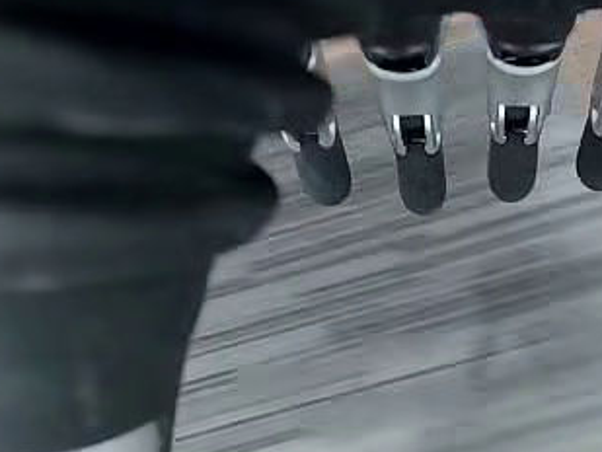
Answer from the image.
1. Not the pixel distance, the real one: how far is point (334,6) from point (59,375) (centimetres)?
4.8 centimetres.
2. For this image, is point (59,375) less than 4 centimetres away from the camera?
No.
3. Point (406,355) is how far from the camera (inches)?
22.0 inches.
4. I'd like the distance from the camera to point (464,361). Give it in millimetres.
540 millimetres.
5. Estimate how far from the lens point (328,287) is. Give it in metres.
0.596 metres.
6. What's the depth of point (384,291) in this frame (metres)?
0.579 metres.
